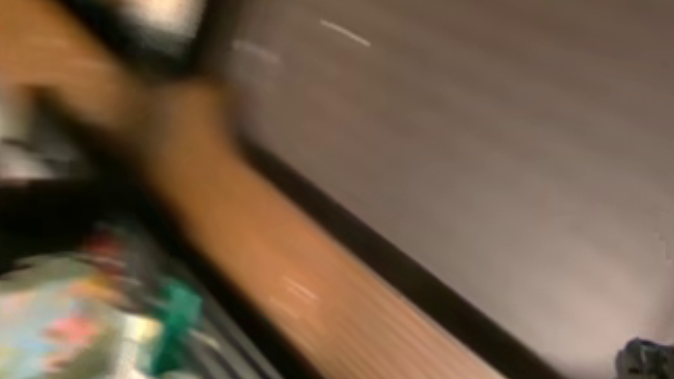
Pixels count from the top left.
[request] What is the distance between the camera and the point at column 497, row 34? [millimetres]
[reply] It's about 303 millimetres away.
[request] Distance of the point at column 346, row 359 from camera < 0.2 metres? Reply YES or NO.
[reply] NO
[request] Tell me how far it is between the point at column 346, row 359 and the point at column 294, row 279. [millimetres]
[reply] About 57 millimetres.
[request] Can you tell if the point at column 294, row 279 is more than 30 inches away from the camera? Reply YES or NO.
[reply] NO
